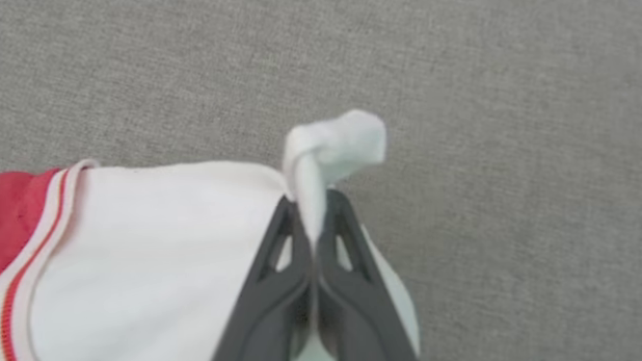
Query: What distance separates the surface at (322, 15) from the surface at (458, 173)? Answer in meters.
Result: Approximately 0.087 meters.
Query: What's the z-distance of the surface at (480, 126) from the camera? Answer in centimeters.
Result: Depth: 20.2 centimeters.
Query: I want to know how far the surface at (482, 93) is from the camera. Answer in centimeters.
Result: Somewhere near 20.8 centimeters.
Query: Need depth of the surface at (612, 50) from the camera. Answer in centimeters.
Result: The surface at (612, 50) sits about 22.0 centimeters away.
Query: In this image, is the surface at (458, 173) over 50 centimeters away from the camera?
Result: no
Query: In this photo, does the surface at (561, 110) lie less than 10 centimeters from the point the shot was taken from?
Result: no
